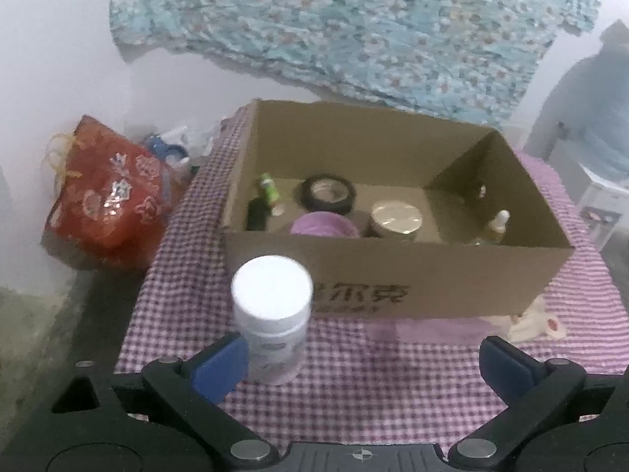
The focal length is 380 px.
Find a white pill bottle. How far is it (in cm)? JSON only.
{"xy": [272, 321], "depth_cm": 21.7}
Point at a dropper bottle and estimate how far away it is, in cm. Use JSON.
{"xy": [498, 224], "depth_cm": 35.4}
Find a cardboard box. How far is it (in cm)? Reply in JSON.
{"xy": [399, 280], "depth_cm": 30.9}
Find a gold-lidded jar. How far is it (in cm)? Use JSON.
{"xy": [395, 219], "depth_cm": 40.1}
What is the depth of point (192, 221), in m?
0.391
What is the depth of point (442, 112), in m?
1.062
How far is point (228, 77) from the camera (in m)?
0.978
